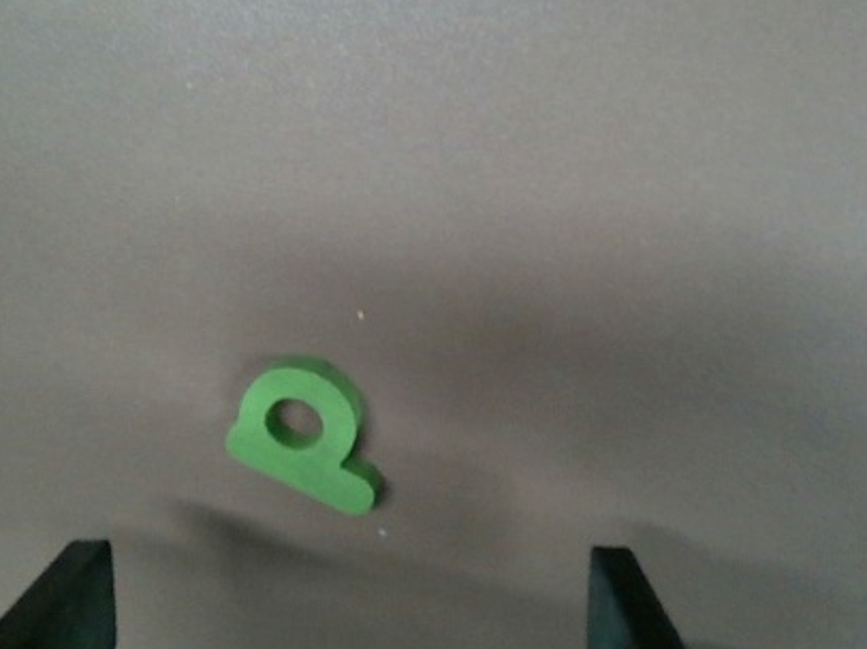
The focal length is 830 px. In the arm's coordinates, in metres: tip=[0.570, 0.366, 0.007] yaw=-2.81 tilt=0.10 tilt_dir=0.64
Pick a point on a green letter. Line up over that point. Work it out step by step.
Green letter: pixel (304, 434)
Where the gripper would land: (367, 538)
Offset right in the image ≈ -0.012 m
Offset up in the image ≈ 0.023 m
Image right, in the arm's axes = (cos(yaw), sin(yaw)) = (cos(-2.81), sin(-2.81)) = (-0.946, -0.326)
Image up, in the arm's axes = (-sin(yaw), cos(yaw)) = (0.326, -0.946)
Move = offset right × image right + offset up × image up = -0.012 × (-0.946, -0.326) + 0.023 × (0.326, -0.946) = (0.019, -0.018) m
New position = tip + move = (0.570, 0.366) + (0.019, -0.018) = (0.589, 0.348) m
Distance to move = √(0.019² + (-0.018)²) = 0.026 m
Lined up to begin with (within 0.02 m)? 0.026 ≥ 0.02, so no
